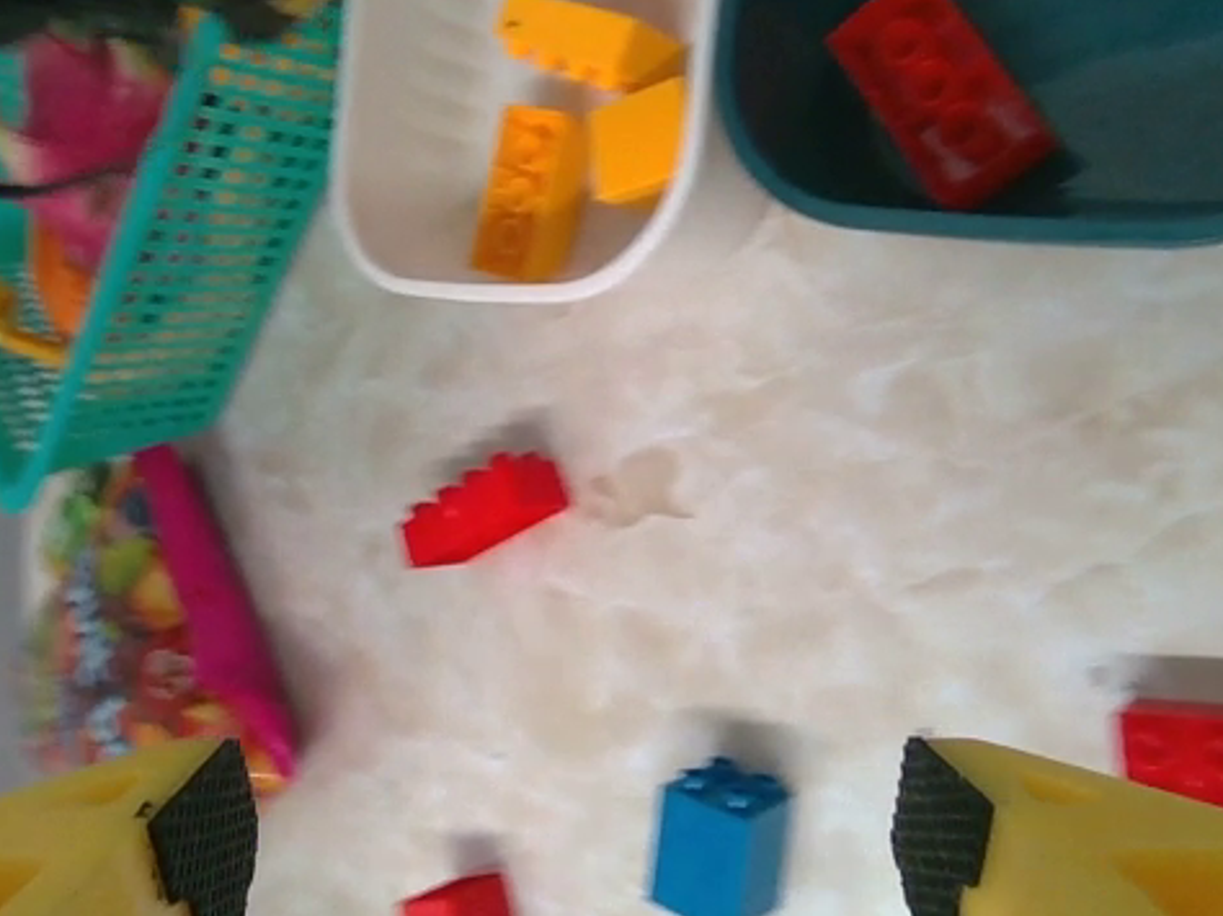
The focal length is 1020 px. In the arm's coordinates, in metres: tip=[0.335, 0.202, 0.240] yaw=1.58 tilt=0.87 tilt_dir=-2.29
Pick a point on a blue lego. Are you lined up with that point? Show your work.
Blue lego: pixel (721, 842)
Going straight down, the gripper lands at: (1143, 590)
Offset right in the image: about -0.111 m
Offset up in the image: about -0.079 m
Image right, in the arm's axes = (cos(yaw), sin(yaw)) = (cos(1.58), sin(1.58)) = (-0.009, 1.000)
Image up, in the arm's axes = (-sin(yaw), cos(yaw)) = (-1.000, -0.009)
Move = offset right * image right + offset up * image up = -0.111 * (-0.009, 1.000) + (-0.079) * (-1.000, -0.009) = (0.080, -0.110) m
New position = tip + move = (0.335, 0.202) + (0.080, -0.110) = (0.415, 0.092) m
Distance to move = sqrt(0.080^2 + (-0.110)^2) = 0.136 m
Lined up (within 0.02 m)? 0.136 >= 0.02, so no
